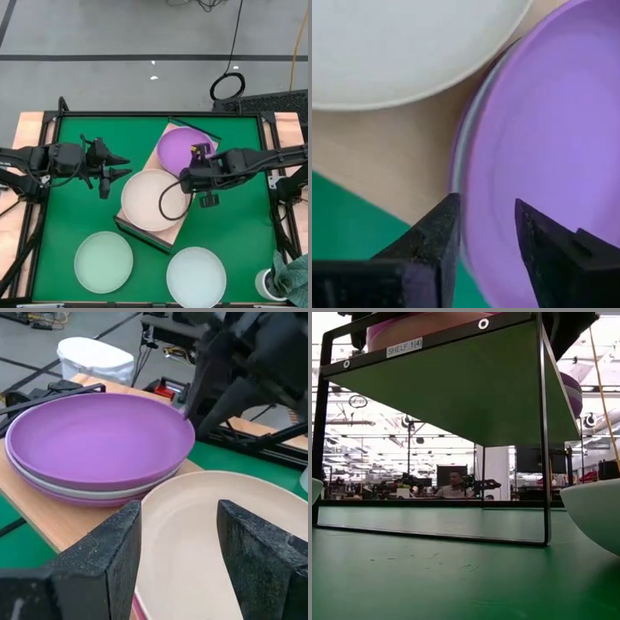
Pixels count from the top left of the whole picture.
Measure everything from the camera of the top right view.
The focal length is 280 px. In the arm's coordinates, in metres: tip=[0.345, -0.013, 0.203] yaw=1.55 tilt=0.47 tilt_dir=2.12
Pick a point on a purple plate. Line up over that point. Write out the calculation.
Purple plate: at (584, 146)
Going straight down, the gripper lands at: (456, 189)
Offset right in the image ≈ 0.123 m
Offset up in the image ≈ 0.016 m
Image right, in the arm's axes = (cos(yaw), sin(yaw)) = (cos(1.55), sin(1.55)) = (0.021, 1.000)
Image up, in the arm's axes = (-sin(yaw), cos(yaw)) = (-1.000, 0.021)
Move = offset right × image right + offset up × image up = 0.123 × (0.021, 1.000) + 0.016 × (-1.000, 0.021) = (-0.013, 0.123) m
New position = tip + move = (0.345, -0.013) + (-0.013, 0.123) = (0.332, 0.110) m
Length of the move = √((-0.013)² + 0.123²) = 0.124 m
Lined up before moving (within 0.02 m)? 0.124 ≥ 0.02, so no
